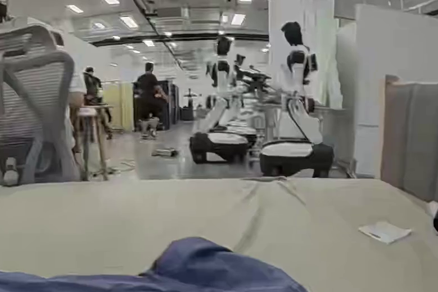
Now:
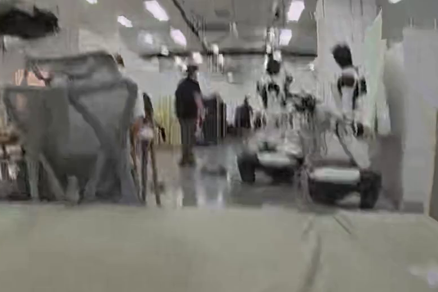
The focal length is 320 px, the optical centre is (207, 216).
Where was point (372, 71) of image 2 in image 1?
[323, 48]
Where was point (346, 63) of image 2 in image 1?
[297, 40]
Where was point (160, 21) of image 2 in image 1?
[111, 7]
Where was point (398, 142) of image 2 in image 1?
[350, 116]
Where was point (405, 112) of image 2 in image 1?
[357, 87]
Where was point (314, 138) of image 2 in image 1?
[266, 117]
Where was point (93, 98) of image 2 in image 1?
[29, 75]
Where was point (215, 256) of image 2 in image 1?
[147, 224]
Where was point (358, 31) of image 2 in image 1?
[310, 11]
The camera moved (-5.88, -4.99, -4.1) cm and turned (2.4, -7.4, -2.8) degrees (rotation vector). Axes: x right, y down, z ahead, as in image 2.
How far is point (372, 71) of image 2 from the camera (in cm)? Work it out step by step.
Match in image 1: (323, 48)
Lens distortion: too large to triangulate
Depth by eye ~ 320.6 cm
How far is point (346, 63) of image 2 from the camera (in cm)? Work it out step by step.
Match in image 1: (297, 40)
Lens distortion: too large to triangulate
Depth by eye ~ 262.8 cm
